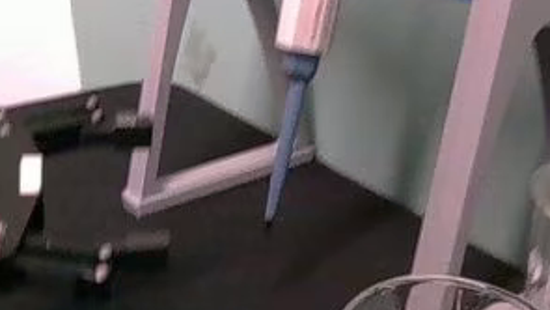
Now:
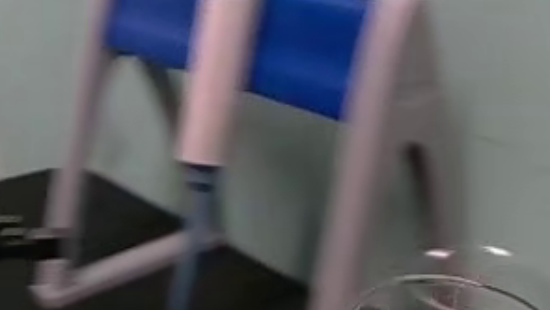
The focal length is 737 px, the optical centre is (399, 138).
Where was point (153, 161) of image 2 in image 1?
[244, 71]
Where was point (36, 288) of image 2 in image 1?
[122, 192]
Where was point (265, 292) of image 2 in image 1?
[360, 207]
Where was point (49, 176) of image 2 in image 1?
[137, 86]
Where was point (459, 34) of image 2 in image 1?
out of view
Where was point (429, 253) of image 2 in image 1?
out of view
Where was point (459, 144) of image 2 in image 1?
out of view
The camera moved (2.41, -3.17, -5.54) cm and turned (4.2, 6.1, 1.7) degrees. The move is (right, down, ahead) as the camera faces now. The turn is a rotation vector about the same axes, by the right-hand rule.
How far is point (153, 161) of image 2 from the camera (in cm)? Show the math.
In image 1: (244, 71)
Lens distortion: small
With the camera's turn undone = (244, 71) rotated by (-4.2, -6.1, -1.7) degrees = (159, 130)
Shift in y = 130 − 161 = -31 px
Pixels from centre = 130 − 138 = -8 px
Depth = (focal length × move down − pixels from centre × move ahead) ÷ shift = (737 × (-3.17) − (-8) × (-5.54)) ÷ (-31) = (-2336.29 − 44.32) ÷ (-31) = -2380.61 ÷ (-31) = 76.8 cm
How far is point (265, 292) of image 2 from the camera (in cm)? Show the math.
In image 1: (360, 207)
Lens distortion: small
With the camera's turn undone = (360, 207) rotated by (-4.2, -6.1, -1.7) degrees = (283, 265)
Shift in y = 265 − 292 = -27 px
Pixels from centre = 265 − 138 = 127 px
Depth = (focal length × move down − pixels from centre × move ahead) ÷ shift = (737 × (-3.17) − 127 × (-5.54)) ÷ (-27) = (-2336.29 − (-703.58)) ÷ (-27) = -1632.71 ÷ (-27) = 60.5 cm
